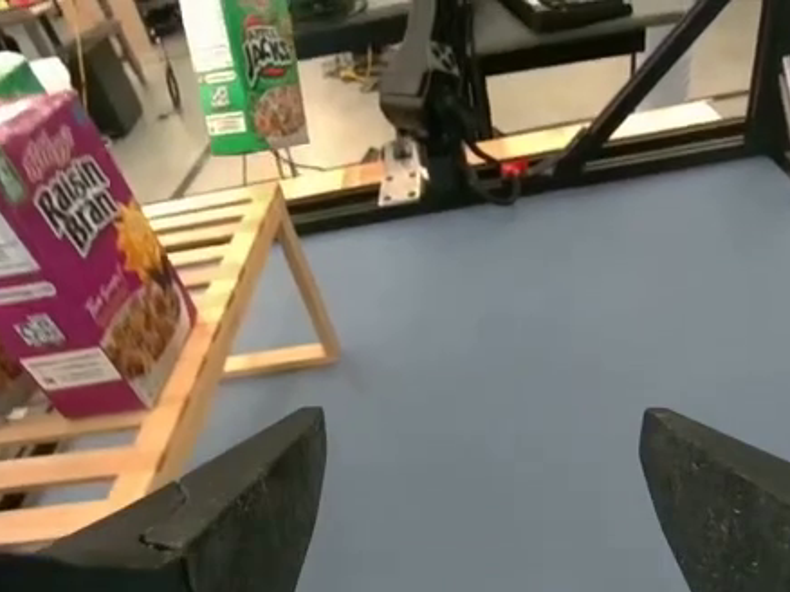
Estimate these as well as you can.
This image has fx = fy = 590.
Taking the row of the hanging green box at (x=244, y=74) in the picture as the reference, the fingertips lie below it.
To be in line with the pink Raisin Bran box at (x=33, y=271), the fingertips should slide 15.5 cm to the left.
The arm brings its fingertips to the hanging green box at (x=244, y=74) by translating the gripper 14.4 cm to the left, 8.5 cm up and 34.9 cm forward.
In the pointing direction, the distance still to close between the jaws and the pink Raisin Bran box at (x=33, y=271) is 10.8 cm.
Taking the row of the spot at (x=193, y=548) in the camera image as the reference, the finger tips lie above it.
